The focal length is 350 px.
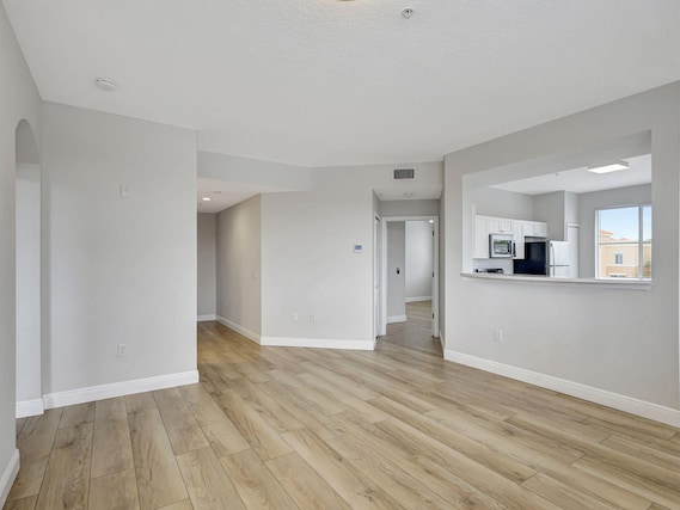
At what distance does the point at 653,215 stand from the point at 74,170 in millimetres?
5215

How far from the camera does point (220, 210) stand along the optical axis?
7.68 metres

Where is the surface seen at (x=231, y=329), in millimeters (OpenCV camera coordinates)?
(-2118, 1453, 7014)

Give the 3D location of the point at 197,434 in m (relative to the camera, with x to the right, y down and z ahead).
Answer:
(-1.11, 1.41, 2.82)

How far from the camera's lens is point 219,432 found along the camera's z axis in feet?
9.28

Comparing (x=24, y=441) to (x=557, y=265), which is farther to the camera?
(x=557, y=265)

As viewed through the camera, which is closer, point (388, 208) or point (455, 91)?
point (455, 91)

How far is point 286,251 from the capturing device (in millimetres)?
5644

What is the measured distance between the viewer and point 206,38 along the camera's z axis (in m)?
2.36

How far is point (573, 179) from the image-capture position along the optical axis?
245 inches

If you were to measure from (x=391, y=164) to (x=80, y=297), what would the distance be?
13.5 feet

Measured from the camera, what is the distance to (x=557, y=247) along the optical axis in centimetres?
696

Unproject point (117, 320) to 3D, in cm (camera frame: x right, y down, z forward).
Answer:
(-220, 65, 361)

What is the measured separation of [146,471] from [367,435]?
59.7 inches

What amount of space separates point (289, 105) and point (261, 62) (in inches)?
29.8

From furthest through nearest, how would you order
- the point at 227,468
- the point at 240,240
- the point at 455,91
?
the point at 240,240, the point at 455,91, the point at 227,468

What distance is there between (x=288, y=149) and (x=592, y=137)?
134 inches

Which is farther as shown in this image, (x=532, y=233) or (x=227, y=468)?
(x=532, y=233)

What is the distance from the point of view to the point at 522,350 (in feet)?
12.8

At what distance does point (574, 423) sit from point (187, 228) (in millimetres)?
4150

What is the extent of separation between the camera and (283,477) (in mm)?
2228

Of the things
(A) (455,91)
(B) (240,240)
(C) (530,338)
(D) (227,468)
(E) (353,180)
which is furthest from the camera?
(B) (240,240)

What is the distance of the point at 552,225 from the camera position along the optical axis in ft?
24.1
